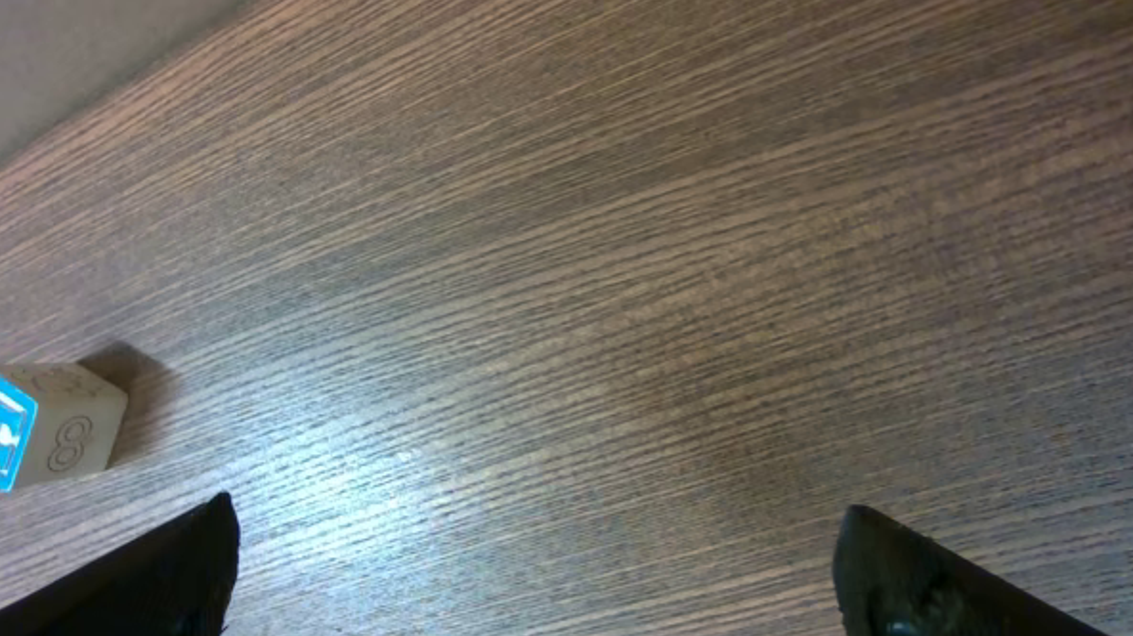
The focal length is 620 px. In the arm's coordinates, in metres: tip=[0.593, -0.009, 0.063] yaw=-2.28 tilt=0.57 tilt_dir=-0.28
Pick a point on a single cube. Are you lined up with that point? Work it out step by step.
Single cube: at (37, 424)
Where the gripper would land: (607, 463)
Error right in the picture ≈ -0.160 m
Error up in the picture ≈ 0.007 m
Picture right, in the arm's axes = (cos(yaw), sin(yaw)) = (cos(-2.28), sin(-2.28)) = (-0.651, -0.759)
Picture up, in the arm's axes = (-sin(yaw), cos(yaw)) = (0.759, -0.651)
Move = error right · picture right + error up · picture up = -0.160 · (-0.651, -0.759) + 0.007 · (0.759, -0.651) = (0.109, 0.117) m
Goal = tip + move = (0.593, -0.009) + (0.109, 0.117) = (0.702, 0.108) m
Length of the move = √(0.109² + 0.117²) = 0.160 m
Lined up (within 0.02 m)? 0.160 ≥ 0.02, so no
